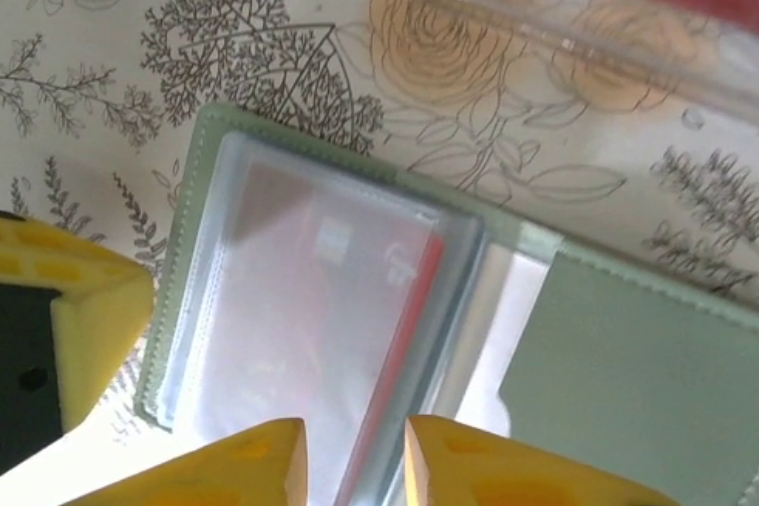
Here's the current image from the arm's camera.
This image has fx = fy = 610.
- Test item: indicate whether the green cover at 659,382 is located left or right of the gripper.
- right
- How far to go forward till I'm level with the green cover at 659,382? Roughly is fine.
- about 0.03 m
